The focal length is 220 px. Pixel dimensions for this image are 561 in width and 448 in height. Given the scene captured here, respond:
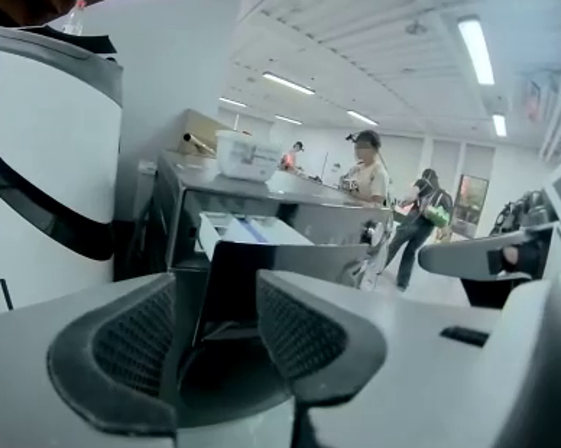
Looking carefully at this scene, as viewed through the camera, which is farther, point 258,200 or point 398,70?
point 398,70

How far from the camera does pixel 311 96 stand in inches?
174.63

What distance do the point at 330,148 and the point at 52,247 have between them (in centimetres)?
603.4

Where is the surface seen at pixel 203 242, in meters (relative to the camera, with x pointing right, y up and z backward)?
(-0.117, -0.031, -0.324)

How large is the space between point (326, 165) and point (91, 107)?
18.895 feet

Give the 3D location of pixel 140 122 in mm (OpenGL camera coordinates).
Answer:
(-978, 709, -1215)

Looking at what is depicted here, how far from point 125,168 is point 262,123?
15.273 ft

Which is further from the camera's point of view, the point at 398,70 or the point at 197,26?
the point at 398,70

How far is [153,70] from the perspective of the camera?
3.589 ft

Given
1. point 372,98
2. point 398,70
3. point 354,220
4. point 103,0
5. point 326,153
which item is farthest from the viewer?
point 326,153

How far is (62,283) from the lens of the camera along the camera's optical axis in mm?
314

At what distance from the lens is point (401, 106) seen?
424.7 centimetres

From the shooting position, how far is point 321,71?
3.320m

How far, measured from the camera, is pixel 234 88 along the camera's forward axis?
4.295 metres

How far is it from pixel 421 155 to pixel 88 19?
22.782 feet

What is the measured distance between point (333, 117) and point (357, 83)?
6.230 ft

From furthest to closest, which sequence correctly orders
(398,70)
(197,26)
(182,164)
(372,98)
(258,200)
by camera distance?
(372,98) > (398,70) > (197,26) > (182,164) > (258,200)

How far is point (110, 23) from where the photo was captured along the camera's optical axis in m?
0.730

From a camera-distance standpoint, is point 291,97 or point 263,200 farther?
point 291,97

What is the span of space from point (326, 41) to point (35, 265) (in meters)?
3.513

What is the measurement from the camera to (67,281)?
0.321 meters

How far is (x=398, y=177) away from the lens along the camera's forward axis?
238.09 inches

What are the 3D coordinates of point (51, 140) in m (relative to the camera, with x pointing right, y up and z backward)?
(-0.377, 0.122, -0.216)
